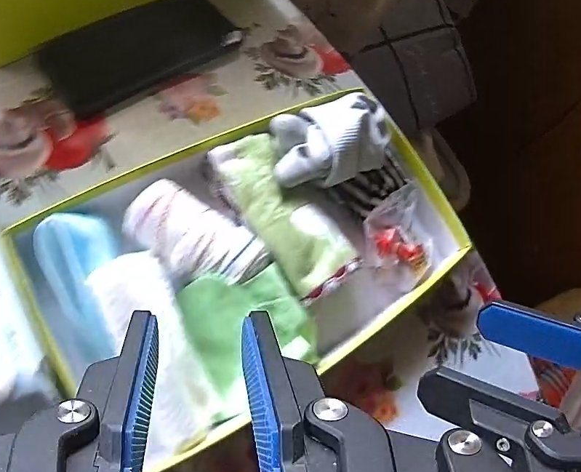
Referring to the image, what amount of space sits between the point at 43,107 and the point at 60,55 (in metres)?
0.05

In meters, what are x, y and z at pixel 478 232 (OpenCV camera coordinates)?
(0.500, -0.004, 1.112)

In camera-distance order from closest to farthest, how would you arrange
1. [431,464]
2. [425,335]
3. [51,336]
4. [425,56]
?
1. [431,464]
2. [51,336]
3. [425,335]
4. [425,56]

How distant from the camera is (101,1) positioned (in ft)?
0.96

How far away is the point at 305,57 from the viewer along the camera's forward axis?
0.38 meters

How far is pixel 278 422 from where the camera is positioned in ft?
0.27

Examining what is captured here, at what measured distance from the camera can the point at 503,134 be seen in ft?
3.06

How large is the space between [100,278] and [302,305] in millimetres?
117

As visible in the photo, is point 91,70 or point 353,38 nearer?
point 91,70

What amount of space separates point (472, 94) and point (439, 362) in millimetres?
601

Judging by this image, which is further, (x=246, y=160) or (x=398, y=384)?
(x=398, y=384)

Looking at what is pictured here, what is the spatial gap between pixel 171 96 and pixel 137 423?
11.14 inches

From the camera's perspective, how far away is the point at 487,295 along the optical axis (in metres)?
0.35

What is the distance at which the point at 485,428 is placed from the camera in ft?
0.40

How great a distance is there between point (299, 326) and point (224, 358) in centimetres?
4.6

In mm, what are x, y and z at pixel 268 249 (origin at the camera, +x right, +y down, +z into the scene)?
(-12, 8, 258)

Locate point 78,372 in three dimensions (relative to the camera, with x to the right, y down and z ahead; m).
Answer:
(-0.113, 0.077, 0.218)

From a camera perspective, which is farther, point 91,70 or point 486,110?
point 486,110

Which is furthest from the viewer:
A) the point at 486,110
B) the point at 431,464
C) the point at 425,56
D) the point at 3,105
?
the point at 486,110

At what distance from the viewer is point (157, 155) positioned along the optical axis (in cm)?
29.4

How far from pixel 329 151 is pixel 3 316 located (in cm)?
20.5

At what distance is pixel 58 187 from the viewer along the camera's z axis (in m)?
0.26

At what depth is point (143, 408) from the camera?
86 millimetres
